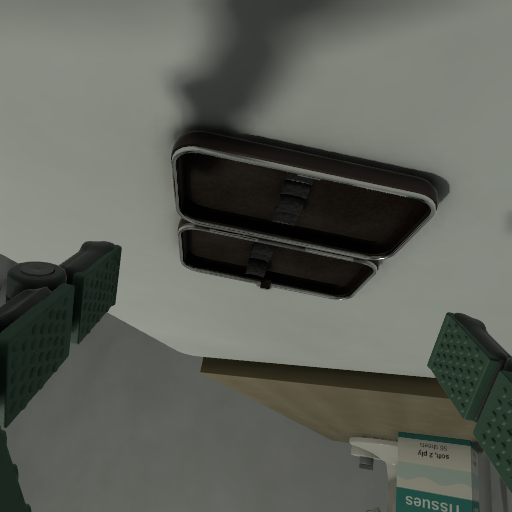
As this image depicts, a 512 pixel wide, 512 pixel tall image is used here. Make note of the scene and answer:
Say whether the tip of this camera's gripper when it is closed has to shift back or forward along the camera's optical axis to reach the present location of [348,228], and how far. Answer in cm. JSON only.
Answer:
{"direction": "forward", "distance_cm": 4.6}

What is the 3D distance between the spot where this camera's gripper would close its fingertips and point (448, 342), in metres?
0.06

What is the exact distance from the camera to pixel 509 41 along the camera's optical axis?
11.8 cm

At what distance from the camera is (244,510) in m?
1.55

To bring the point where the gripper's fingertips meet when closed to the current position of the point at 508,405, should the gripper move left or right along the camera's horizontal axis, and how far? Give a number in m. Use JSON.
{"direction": "right", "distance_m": 0.062}

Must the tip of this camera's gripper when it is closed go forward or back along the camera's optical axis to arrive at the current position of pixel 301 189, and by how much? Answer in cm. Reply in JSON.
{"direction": "forward", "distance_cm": 2.0}

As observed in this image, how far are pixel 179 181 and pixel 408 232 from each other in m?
0.10

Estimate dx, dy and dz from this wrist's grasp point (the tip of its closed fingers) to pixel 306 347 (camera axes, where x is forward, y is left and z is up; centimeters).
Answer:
(27.3, -4.0, -6.8)

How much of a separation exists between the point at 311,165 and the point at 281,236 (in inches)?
2.30

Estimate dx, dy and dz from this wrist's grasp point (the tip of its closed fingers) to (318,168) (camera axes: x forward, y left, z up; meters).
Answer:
(-0.001, -0.014, 0.054)

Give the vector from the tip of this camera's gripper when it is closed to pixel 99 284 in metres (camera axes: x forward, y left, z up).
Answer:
(-0.019, 0.061, 0.012)

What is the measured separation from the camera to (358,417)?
711mm

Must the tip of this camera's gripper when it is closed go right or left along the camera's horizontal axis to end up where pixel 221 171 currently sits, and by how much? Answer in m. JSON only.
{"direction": "left", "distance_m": 0.023}

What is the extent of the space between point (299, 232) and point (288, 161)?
60 mm

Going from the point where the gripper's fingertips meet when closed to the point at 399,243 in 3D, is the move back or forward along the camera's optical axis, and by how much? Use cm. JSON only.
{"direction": "forward", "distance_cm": 3.7}

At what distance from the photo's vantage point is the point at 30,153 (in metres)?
0.21

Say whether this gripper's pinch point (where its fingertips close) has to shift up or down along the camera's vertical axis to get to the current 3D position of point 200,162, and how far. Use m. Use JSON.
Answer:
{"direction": "up", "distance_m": 0.060}

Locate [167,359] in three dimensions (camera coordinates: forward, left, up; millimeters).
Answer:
(1926, 377, -441)

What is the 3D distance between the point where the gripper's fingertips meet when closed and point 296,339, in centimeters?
26.0

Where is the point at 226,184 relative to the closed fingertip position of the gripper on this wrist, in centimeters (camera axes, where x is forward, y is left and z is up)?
(2.9, 2.2, 5.3)
